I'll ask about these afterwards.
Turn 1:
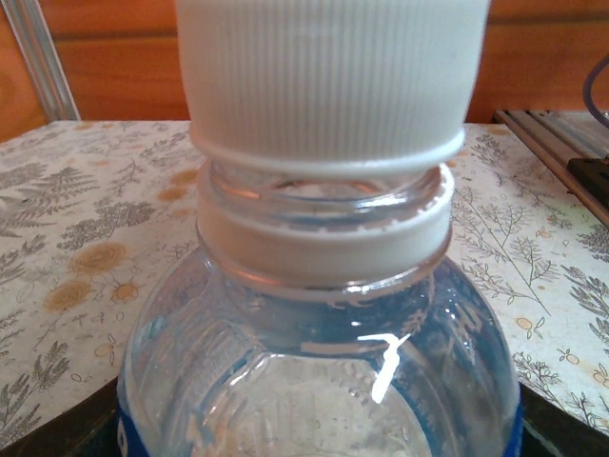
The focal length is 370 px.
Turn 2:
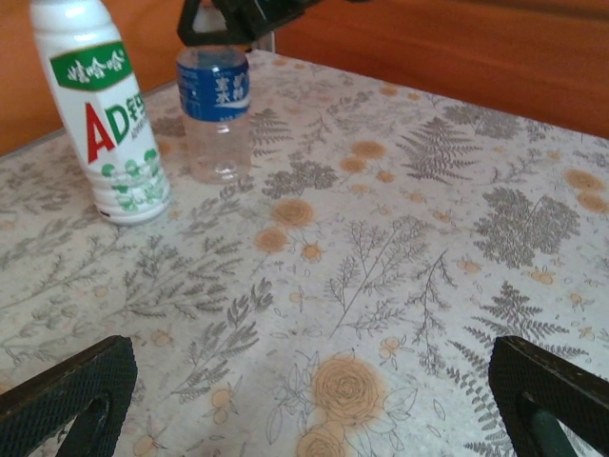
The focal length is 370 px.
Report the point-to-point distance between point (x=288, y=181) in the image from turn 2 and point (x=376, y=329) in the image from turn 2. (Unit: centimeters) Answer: 18.8 cm
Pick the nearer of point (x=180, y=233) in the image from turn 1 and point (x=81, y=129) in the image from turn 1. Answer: point (x=180, y=233) in the image from turn 1
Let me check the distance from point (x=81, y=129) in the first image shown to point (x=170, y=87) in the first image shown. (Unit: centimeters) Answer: 15.1 cm
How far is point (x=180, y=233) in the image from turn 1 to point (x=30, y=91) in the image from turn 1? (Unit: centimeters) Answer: 53.2 cm
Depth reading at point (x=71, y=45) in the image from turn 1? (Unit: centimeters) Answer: 60.4 cm
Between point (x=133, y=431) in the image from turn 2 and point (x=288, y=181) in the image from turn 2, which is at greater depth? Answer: point (x=288, y=181) in the image from turn 2
